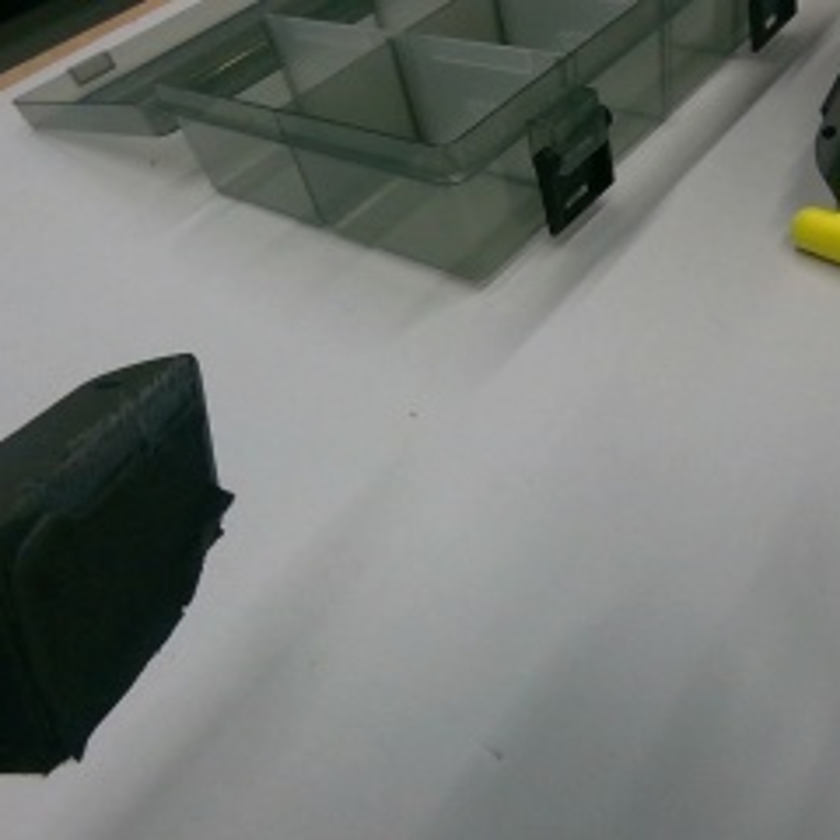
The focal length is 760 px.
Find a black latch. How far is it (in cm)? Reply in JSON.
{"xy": [568, 131], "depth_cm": 19.3}
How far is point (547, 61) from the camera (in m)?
0.196
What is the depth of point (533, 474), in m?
0.161
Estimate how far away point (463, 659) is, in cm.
13.5
